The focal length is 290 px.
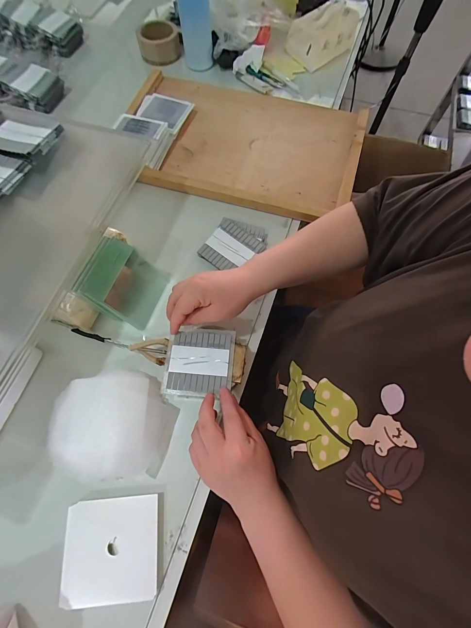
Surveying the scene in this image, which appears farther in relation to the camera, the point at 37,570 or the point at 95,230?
the point at 37,570

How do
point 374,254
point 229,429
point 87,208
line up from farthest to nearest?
point 87,208 → point 374,254 → point 229,429

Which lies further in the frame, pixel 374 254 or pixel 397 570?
pixel 374 254

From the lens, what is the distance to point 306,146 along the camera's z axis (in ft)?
1.93

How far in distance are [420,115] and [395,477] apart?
2.67 metres

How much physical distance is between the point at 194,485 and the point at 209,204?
464mm

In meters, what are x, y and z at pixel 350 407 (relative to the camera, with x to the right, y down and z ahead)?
(0.107, 0.087, 0.268)

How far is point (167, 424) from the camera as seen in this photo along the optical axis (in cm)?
38.7

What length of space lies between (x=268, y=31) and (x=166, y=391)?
86.4cm

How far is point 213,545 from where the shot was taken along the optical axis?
0.66 meters

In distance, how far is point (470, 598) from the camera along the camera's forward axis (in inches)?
6.33

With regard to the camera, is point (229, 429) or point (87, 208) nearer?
point (229, 429)

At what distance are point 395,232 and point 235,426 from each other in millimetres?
282

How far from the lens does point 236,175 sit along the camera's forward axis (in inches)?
22.33

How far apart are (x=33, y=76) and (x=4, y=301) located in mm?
610

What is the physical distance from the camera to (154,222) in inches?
23.39

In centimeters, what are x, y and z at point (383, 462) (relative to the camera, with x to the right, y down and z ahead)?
(11.7, 11.7, 22.9)

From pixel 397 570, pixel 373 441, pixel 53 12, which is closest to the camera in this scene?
pixel 397 570

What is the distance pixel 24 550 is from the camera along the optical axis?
347 millimetres

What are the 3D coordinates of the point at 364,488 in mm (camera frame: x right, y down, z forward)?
(102, 139, 230)

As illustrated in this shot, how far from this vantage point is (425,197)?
0.966 ft

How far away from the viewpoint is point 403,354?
9.37 inches
